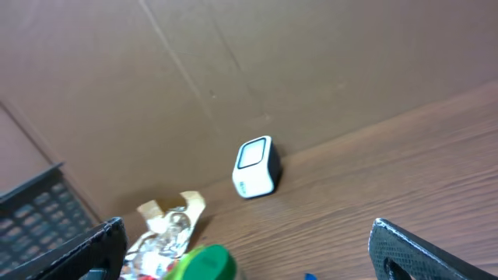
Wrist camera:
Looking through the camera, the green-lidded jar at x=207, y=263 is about 31.1 cm away.
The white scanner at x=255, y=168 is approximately 12.0 cm in width.
